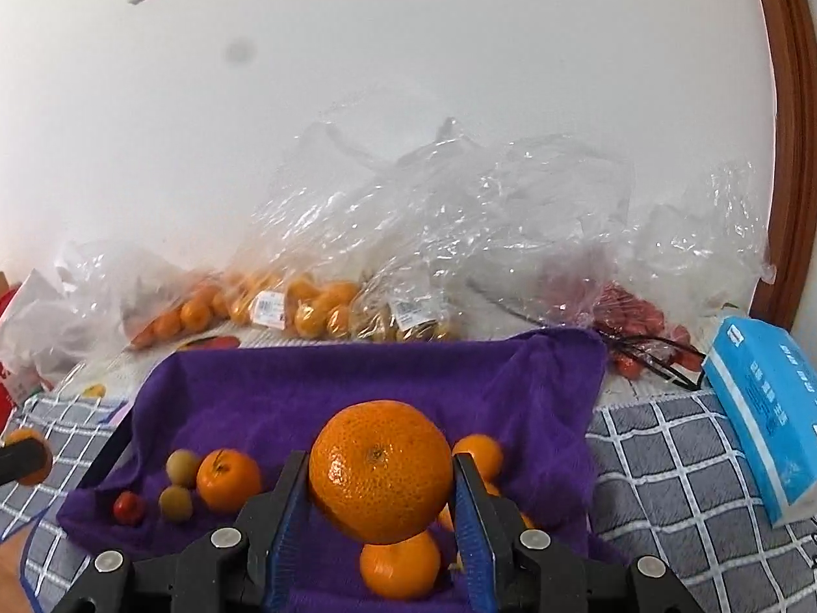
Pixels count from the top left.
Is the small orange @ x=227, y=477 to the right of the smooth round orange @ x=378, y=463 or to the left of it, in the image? left
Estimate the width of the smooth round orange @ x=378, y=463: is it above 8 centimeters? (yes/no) no
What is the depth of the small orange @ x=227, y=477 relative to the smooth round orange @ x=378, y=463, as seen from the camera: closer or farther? farther
